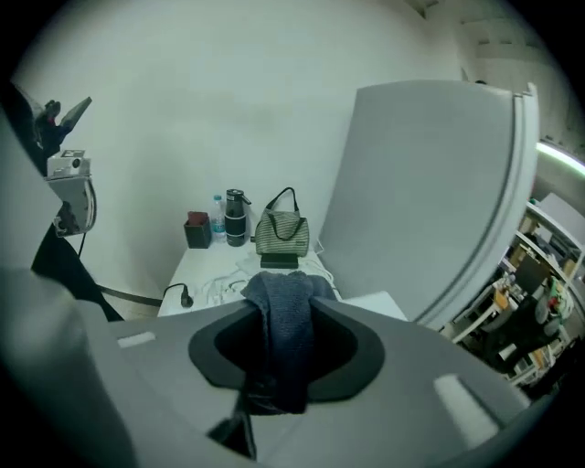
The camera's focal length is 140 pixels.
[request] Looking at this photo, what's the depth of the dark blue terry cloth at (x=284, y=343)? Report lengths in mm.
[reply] The camera is 82 millimetres from the dark blue terry cloth at (x=284, y=343).
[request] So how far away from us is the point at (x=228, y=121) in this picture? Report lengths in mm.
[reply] I'd say 407 millimetres.
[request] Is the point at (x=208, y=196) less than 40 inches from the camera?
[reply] yes
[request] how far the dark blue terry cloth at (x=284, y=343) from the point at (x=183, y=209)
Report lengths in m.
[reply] I'd say 0.687 metres.
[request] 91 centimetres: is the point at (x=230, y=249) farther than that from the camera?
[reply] no
